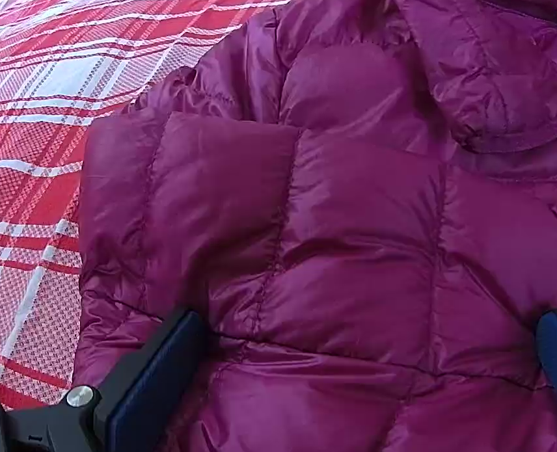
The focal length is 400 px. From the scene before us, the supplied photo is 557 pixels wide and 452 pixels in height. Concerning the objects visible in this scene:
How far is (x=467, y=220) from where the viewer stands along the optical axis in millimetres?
99

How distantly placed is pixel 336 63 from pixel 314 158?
0.157 ft

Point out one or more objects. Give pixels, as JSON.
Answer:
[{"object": "red plaid bed", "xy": [8, 139]}]

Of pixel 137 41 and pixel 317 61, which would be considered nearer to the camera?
pixel 317 61

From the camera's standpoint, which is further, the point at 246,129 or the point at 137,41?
the point at 137,41

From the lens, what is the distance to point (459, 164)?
11.4 centimetres

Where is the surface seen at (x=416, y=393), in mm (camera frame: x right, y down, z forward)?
(32, 41, 87)

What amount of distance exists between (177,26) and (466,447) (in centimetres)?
29.3

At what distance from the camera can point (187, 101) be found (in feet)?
0.508

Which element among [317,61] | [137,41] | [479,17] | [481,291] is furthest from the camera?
[137,41]

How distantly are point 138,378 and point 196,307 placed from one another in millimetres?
30

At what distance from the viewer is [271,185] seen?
111mm

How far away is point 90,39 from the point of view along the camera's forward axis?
0.276 m

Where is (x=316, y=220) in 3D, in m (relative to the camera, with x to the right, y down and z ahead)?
(0.010, -0.001, 0.104)

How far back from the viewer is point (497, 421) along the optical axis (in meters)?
0.080

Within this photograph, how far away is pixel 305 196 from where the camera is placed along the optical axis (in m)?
0.108

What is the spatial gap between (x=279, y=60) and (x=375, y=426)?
13.5 centimetres

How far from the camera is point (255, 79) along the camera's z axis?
15.2 cm
